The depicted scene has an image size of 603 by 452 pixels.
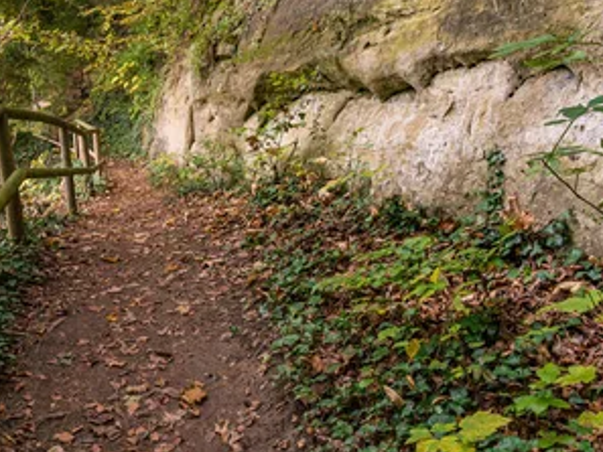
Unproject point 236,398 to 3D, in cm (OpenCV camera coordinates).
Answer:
(-47, 120, 385)

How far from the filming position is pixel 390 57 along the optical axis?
5.83m

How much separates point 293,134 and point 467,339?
4450mm

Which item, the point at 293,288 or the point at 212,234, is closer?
the point at 293,288

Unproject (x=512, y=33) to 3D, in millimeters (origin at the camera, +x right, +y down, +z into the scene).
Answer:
(1601, -1496, 4559)

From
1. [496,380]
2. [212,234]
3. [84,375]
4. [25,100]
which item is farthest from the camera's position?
[25,100]

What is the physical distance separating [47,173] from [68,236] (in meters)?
0.85

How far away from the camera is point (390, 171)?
5.57 meters

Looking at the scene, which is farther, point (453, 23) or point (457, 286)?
point (453, 23)

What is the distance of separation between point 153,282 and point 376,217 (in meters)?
2.29

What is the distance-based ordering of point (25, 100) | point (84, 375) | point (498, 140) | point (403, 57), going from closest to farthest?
point (84, 375)
point (498, 140)
point (403, 57)
point (25, 100)

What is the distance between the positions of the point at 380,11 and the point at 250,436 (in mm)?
4463

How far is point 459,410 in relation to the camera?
10.2 ft

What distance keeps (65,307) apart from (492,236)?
3587 mm

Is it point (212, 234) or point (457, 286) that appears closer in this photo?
point (457, 286)

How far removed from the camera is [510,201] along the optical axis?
4.48 meters

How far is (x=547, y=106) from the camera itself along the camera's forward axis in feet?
14.4

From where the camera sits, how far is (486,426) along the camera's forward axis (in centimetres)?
252

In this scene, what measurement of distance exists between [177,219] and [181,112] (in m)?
4.39

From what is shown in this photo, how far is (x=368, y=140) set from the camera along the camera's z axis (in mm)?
6060

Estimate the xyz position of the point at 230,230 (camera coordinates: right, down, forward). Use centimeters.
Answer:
(-89, 5, 672)

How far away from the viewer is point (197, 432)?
140 inches

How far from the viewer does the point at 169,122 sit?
12.2 m
